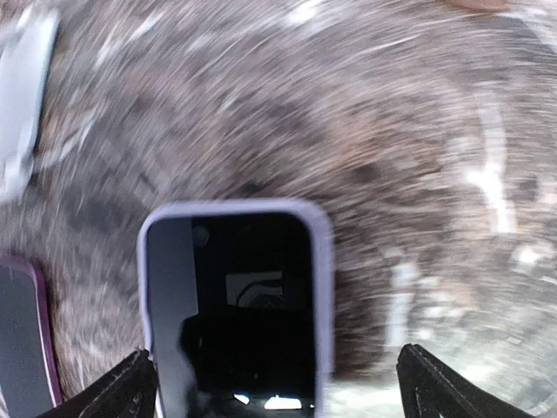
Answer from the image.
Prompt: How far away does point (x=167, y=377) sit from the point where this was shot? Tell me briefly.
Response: Looks like 11.5cm.

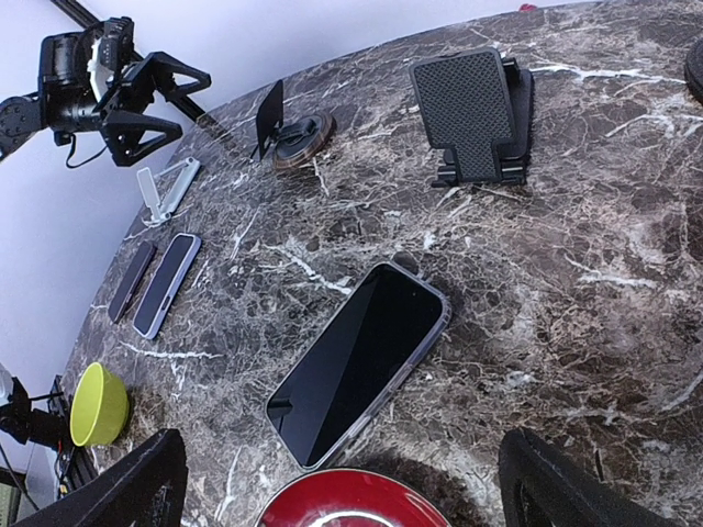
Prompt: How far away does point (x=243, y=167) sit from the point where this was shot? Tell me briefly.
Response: Looks like 51.7cm.

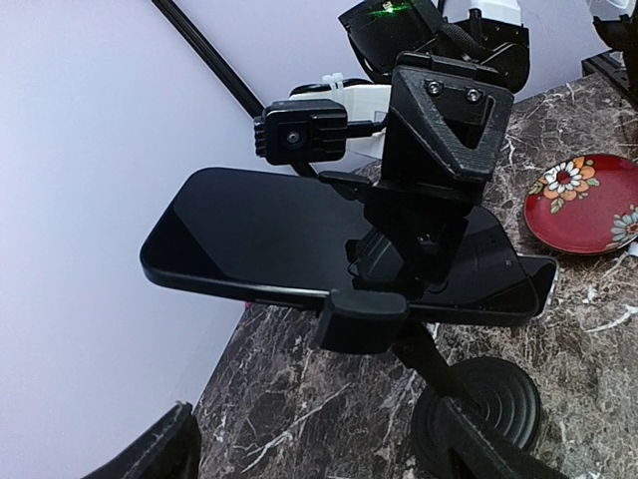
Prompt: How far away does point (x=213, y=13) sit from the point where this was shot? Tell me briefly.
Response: Looks like 67.2cm.

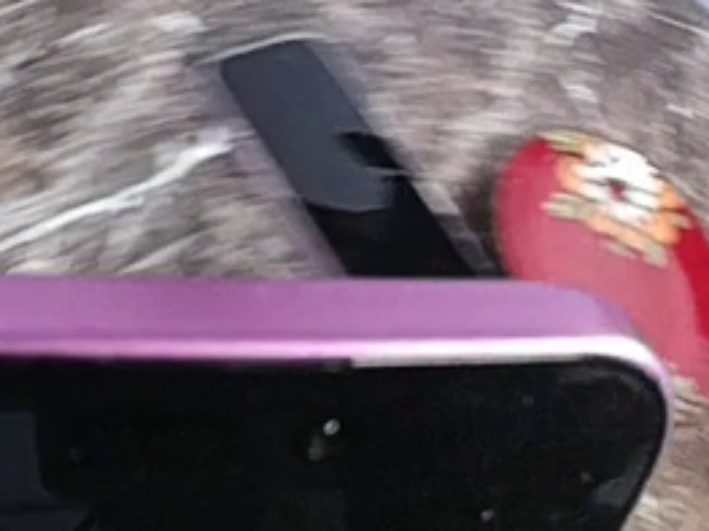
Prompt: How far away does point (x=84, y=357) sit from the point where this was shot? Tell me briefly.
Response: Looks like 5.4cm.

